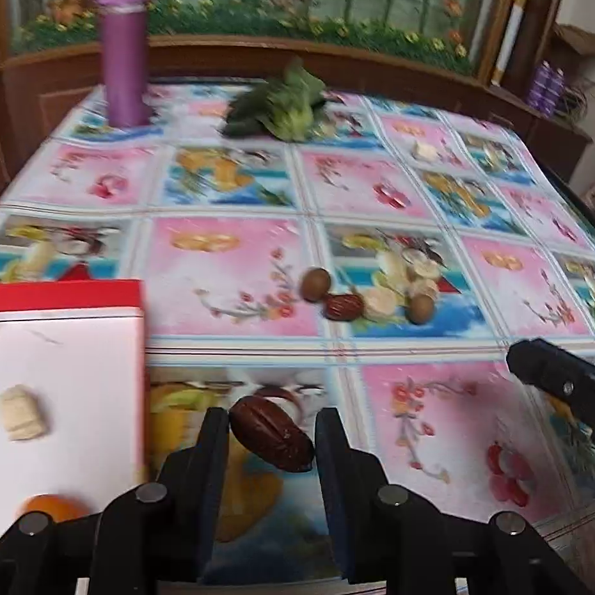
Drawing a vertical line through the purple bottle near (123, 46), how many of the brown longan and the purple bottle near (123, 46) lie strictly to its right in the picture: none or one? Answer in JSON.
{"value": "one"}
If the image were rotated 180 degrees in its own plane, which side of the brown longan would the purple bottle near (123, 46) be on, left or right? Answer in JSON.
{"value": "right"}
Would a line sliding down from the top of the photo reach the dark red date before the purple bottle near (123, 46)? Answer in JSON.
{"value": "no"}
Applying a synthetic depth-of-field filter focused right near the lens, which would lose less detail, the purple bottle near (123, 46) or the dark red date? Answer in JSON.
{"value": "the dark red date"}
